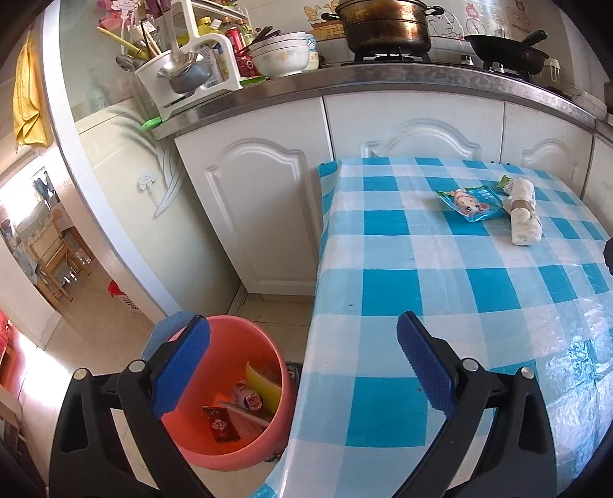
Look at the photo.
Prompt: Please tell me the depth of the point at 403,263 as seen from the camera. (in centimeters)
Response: 22.9 cm

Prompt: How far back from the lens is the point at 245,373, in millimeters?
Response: 403 mm

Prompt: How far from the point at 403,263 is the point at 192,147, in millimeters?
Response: 566 mm

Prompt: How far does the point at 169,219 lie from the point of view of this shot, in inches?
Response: 24.7 in

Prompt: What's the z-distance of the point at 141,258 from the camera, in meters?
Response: 0.492 m

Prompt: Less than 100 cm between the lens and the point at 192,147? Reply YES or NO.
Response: YES

